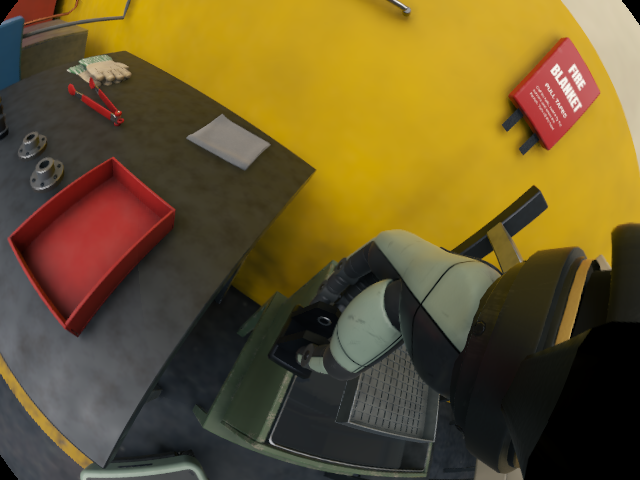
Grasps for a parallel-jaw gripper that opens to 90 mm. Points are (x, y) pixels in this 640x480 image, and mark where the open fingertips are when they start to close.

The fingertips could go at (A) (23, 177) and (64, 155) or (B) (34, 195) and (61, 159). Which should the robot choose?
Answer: B

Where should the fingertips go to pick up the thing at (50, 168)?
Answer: [[26, 189], [69, 166]]

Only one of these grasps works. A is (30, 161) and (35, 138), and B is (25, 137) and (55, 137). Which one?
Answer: A

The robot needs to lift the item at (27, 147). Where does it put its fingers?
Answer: [[14, 159], [51, 139]]

